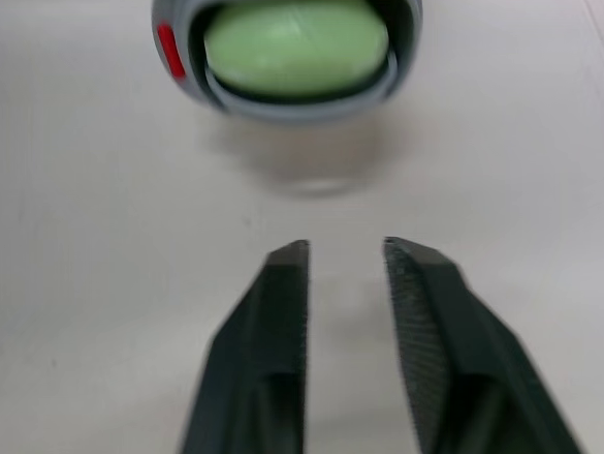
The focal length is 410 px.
In the depth comparison of the surface at <392, 77> and the surface at <472, 302>, the closer one is the surface at <472, 302>.
Measured from the camera, the surface at <557, 413> is 60 millimeters away.
The 3D distance between the surface at <413, 396> and the surface at <472, 302> comes to 25 millimeters.
Of the surface at <223, 82> and the surface at <413, 396>, nearest the camera position is the surface at <413, 396>.
The real-world distance between the surface at <557, 413> and the surface at <309, 55> is approximately 84 millimeters.
The camera is separated from the surface at <204, 66> by 103 millimeters.
